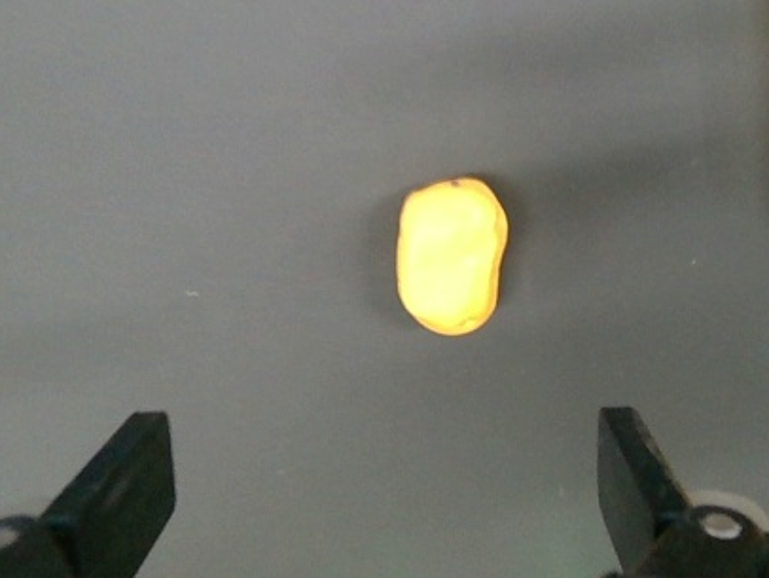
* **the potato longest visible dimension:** 3.5 in
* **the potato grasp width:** 2.2 in
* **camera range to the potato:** 15.5 in
